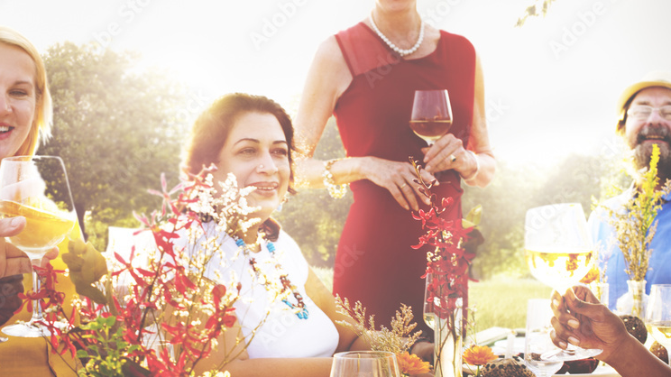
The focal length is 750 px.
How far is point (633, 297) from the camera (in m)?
2.580
